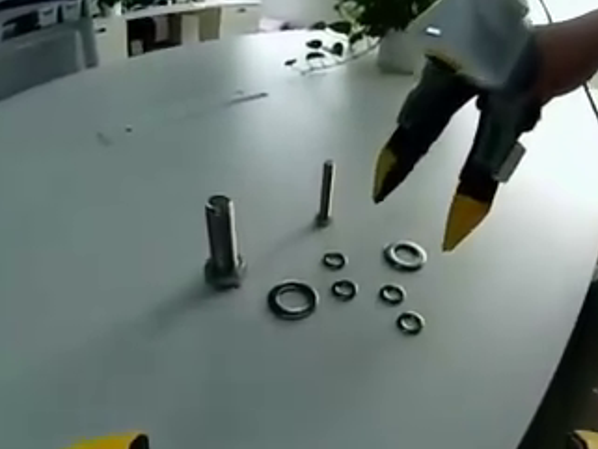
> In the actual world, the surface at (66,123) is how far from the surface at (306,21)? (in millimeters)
3308 millimeters
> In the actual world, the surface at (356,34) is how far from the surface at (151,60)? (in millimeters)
541 millimeters
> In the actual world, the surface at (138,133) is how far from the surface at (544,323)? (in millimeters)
541 millimeters
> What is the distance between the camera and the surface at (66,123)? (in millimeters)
577 millimeters
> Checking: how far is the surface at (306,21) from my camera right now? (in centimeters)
336.4 centimeters
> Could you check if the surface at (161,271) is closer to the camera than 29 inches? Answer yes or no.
yes
